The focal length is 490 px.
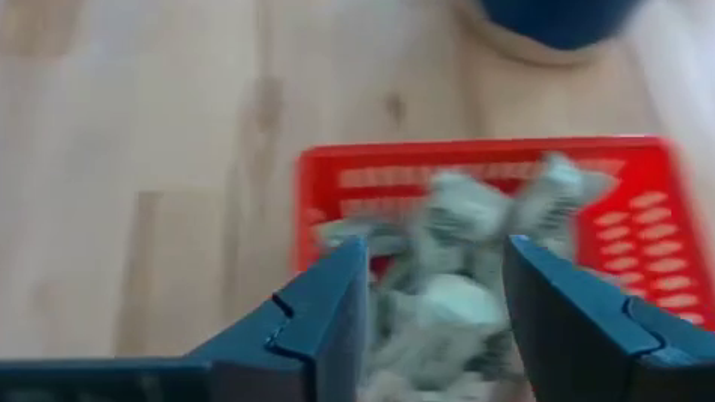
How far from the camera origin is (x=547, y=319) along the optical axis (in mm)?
81

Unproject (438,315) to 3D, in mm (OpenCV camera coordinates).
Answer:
(29, 40, 174)

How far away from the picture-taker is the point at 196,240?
0.759ft

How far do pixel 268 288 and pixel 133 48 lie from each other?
15.1cm

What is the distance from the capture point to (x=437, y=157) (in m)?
0.188

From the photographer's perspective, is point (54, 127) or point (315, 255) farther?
point (54, 127)

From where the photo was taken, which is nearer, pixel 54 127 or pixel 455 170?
pixel 455 170

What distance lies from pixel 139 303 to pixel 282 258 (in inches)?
2.47

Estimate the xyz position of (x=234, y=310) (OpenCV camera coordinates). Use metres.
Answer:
(-0.053, 0.047, 0.220)

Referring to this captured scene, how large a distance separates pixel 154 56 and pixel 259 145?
7.9 centimetres

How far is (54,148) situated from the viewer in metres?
0.247

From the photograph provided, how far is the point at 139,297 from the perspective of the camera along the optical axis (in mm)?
222

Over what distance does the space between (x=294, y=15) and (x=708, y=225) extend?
0.810 ft

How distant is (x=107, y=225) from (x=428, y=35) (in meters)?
0.190

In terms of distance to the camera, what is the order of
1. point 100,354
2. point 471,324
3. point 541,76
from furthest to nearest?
point 541,76, point 100,354, point 471,324

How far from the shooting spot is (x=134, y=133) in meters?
0.250

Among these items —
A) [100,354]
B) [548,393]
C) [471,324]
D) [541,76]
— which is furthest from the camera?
[541,76]

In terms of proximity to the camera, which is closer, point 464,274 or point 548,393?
point 548,393

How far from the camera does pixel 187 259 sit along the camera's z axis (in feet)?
0.749

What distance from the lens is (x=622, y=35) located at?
27.4 centimetres

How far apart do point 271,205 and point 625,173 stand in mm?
159

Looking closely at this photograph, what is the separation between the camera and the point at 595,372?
66 millimetres

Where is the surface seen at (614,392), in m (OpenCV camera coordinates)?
(0.033, 0.024, 0.061)
